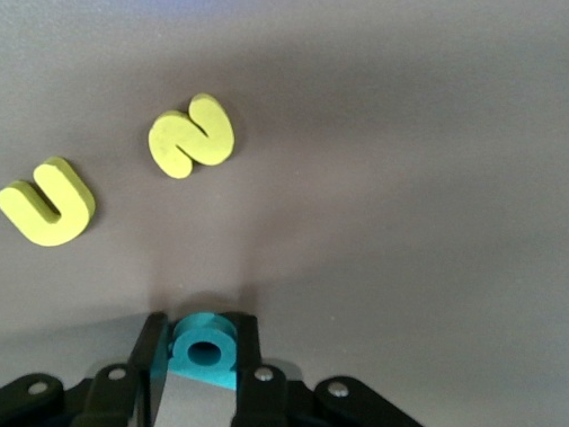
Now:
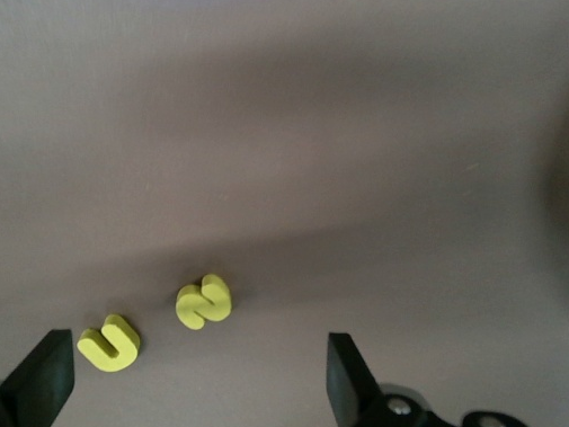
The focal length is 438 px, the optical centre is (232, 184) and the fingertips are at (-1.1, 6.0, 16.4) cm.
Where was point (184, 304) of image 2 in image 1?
[161, 133]
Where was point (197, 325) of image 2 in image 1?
[181, 170]
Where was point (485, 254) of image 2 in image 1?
out of view
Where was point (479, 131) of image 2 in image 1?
out of view
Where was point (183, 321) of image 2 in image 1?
[159, 163]
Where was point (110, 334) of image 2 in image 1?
[49, 184]
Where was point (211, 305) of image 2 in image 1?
[203, 137]
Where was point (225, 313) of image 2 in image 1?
[225, 153]
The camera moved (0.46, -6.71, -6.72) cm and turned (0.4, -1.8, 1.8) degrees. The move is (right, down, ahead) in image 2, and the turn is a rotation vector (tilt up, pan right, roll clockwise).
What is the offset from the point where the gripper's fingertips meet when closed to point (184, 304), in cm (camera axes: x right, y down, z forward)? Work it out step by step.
Same point in image 1: (161, 133)
Lens distortion: small
With the camera's turn undone = (161, 133) rotated by (-0.4, 1.8, -1.8) degrees = (174, 138)
Parallax in y = 138 - 304 = -166 px
Pixels from centre = 138 - 184 = -46 px
Depth = (focal length * move down - pixels from centre * move ahead) / parallax = (438 * (-6.71) - (-46) * (-6.72)) / (-166) = (-2938.98 - 309.12) / (-166) = -3248.1 / (-166) = 19.6 cm
Right of the camera = (x - centre x) * depth / focal length = (184 - 232) * 19.6 / 438 = -2.1 cm
Down from the camera = (y - centre y) * depth / focal length = (304 - 184) * 19.6 / 438 = 5.4 cm
Offset = (right, down, depth) - fingertips = (-2.1, 5.4, 19.6) - (-1.1, 6.0, 16.4) = (-1.0, -0.6, 3.2) cm
Between the fingers? no
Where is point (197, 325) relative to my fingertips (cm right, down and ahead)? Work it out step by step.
Same point in image 1: (181, 170)
Lens distortion: small
With the camera's turn undone = (181, 170) rotated by (-0.4, 1.8, -1.8) degrees = (195, 174)
Parallax in y = 174 - 325 = -151 px
Pixels from centre = 174 - 184 = -10 px
Depth = (focal length * move down - pixels from centre * move ahead) / parallax = (438 * (-6.71) - (-10) * (-6.72)) / (-151) = (-2938.98 - 67.2) / (-151) = -3006.18 / (-151) = 19.9 cm
Right of the camera = (x - centre x) * depth / focal length = (197 - 232) * 19.9 / 438 = -1.6 cm
Down from the camera = (y - centre y) * depth / focal length = (325 - 184) * 19.9 / 438 = 6.4 cm
Offset = (right, down, depth) - fingertips = (-1.6, 6.4, 19.9) - (-1.1, 6.0, 16.4) = (-0.5, 0.4, 3.5) cm
Between the fingers? no
